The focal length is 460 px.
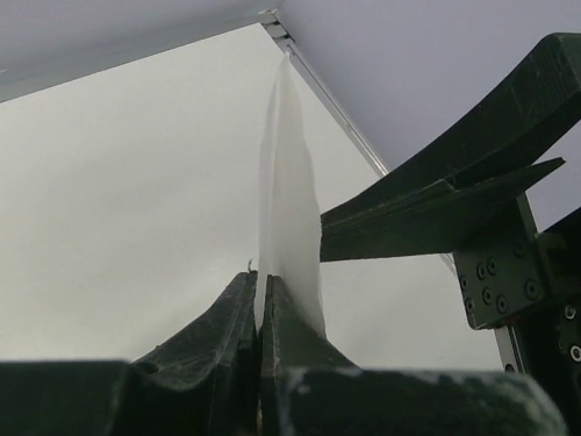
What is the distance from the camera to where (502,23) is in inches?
22.76

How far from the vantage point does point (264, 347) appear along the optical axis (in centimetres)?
8.6

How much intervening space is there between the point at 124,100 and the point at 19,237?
0.705ft

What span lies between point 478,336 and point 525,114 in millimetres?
619

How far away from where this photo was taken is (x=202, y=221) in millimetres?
550

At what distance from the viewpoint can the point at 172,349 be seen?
0.083 m

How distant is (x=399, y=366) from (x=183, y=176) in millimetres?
370

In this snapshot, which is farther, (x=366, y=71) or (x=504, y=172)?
(x=366, y=71)

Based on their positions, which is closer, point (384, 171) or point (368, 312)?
point (368, 312)

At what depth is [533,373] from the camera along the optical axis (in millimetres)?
162

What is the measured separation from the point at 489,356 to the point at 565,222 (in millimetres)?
592

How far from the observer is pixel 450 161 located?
14.7cm

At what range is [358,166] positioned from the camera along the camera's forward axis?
0.705 m

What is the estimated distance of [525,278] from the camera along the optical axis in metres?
0.154

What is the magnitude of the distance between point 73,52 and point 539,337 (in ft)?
1.937

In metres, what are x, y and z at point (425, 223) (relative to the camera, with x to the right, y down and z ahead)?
(0.049, 0.002, 0.166)

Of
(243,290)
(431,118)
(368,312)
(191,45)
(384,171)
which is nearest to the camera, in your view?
(243,290)

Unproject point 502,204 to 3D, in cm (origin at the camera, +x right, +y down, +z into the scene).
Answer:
(7.4, -0.5, 16.1)

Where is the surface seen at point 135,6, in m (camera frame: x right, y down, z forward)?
(-0.195, -0.265, 0.568)

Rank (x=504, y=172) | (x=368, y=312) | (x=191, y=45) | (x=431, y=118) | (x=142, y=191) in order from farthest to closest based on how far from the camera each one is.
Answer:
1. (x=431, y=118)
2. (x=191, y=45)
3. (x=368, y=312)
4. (x=142, y=191)
5. (x=504, y=172)

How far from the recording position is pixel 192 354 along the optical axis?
8.0 centimetres

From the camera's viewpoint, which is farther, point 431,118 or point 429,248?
point 431,118

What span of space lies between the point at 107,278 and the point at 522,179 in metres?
0.431
